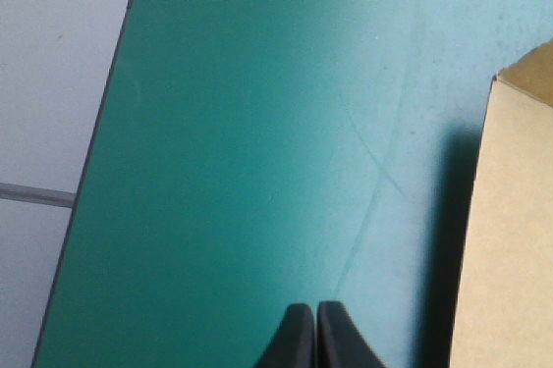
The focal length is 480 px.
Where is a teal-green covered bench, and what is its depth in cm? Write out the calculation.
Location: (227, 147)
Edge pixels: (85, 176), (450, 274)
Apparent size = sqrt((450 - 85)**2 + (274 - 176)**2) = 378 px
Physical size ~ 24.3 cm
Distance from the camera = focal length * physical size / apparent size = 480 * 24.3 / 378 = 30.9 cm
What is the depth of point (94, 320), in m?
0.300
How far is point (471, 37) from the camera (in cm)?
35.0
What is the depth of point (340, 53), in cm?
34.2
